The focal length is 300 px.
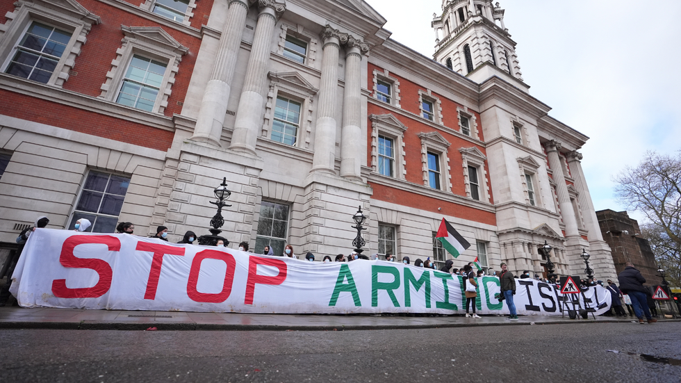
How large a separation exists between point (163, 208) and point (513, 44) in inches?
1391

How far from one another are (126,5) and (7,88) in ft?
18.7

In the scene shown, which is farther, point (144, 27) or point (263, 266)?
point (144, 27)

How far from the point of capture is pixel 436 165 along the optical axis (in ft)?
63.5

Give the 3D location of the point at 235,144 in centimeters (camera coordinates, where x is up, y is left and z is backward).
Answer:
(191, 423, -1215)

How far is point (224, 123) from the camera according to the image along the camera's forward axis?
1284 cm

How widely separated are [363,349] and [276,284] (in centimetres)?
445

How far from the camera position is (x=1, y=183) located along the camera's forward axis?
9.16 m

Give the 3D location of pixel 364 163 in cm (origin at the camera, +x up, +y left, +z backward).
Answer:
(150, -126, -1584)

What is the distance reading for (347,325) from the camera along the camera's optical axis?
5.97 meters

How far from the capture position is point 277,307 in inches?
295

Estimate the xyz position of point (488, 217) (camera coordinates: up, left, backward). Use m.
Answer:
(-1.72, -9.64, -19.61)

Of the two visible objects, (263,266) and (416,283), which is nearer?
(263,266)

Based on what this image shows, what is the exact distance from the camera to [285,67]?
15.3 meters

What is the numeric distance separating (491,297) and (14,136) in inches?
677

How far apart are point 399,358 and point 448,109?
2106cm

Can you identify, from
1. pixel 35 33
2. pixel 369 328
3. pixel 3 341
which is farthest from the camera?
pixel 35 33

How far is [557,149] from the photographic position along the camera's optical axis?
2755cm

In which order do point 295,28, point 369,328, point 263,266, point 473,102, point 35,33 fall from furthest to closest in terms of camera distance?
1. point 473,102
2. point 295,28
3. point 35,33
4. point 263,266
5. point 369,328

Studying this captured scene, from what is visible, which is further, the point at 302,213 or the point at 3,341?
the point at 302,213

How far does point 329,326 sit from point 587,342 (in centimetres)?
430

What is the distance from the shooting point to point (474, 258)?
17547 millimetres

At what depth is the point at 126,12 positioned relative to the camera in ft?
42.5
